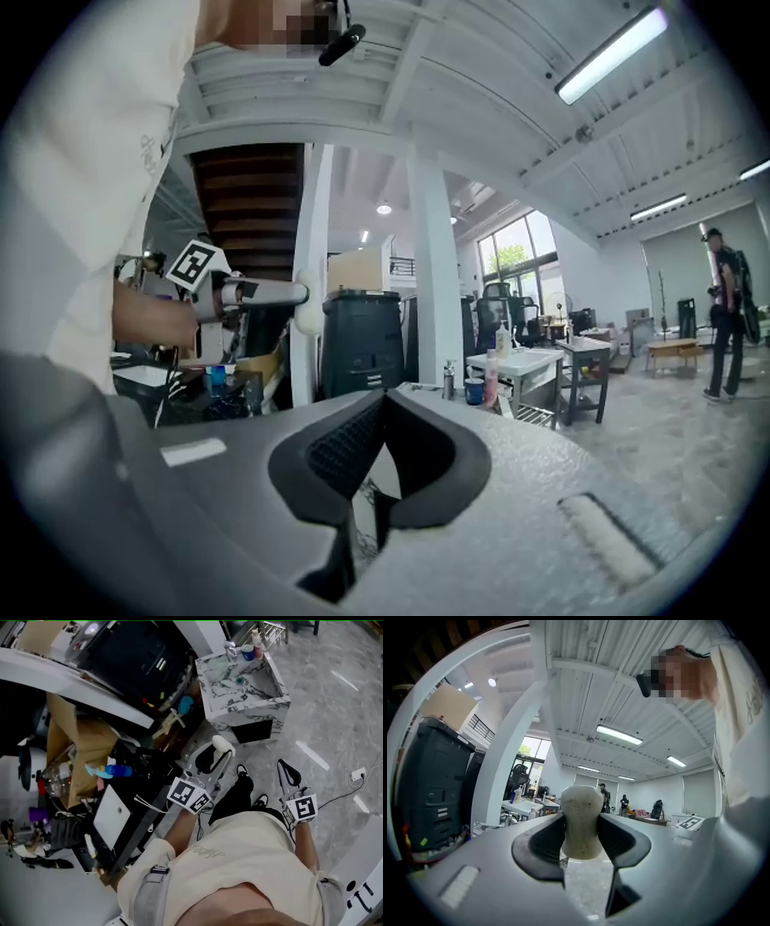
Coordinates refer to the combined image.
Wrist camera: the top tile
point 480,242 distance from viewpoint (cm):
706.1
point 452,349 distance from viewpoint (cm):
106.0
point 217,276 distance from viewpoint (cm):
18.0
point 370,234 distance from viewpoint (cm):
626.7
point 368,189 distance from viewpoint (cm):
553.6
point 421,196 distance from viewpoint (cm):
118.8
